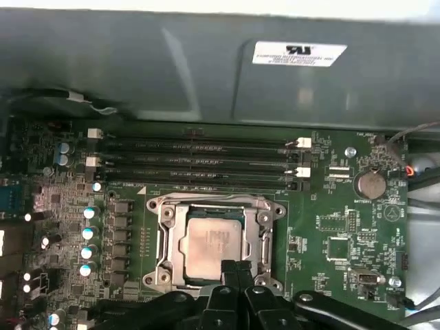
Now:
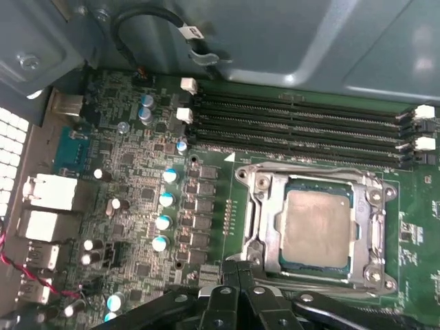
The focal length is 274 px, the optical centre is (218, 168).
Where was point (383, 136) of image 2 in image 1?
[275, 162]
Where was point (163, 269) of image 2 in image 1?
[94, 288]
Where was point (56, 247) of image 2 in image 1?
[0, 281]
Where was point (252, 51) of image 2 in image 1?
[144, 102]
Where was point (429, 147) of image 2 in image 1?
[305, 175]
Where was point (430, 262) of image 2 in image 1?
[311, 266]
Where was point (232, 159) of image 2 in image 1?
[144, 192]
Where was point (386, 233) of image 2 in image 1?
[274, 247]
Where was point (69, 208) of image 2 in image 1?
[1, 255]
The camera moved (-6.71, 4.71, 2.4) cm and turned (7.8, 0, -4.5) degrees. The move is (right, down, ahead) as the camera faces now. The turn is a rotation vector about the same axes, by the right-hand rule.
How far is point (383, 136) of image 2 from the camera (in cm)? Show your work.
Match in image 1: (275, 162)
Lens distortion: small
Without the rotation = (275, 162) rotated by (-7.8, 0, 4.5) degrees = (274, 204)
Disparity in x = 274 − 383 = -109 px
Pixels from centre = 274 − 218 = 56 px
Depth = (focal length × move right − pixels from centre × move ahead) / disparity = (274 × (-6.71) − 56 × 2.4) / (-109) = (-1838.54 − 134.4) / (-109) = -1972.94 / (-109) = 18.1 cm
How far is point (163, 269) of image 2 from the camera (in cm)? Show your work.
Match in image 1: (94, 288)
Lens distortion: small
Without the rotation = (94, 288) rotated by (-7.8, 0, 4.5) degrees = (74, 324)
Disparity in x = 74 − 163 = -89 px
Pixels from centre = 74 − 218 = -144 px
Depth = (focal length × move right − pixels from centre × move ahead) / disparity = (274 × (-6.71) − (-144) × 2.4) / (-89) = (-1838.54 − (-345.6)) / (-89) = -1492.94 / (-89) = 16.8 cm
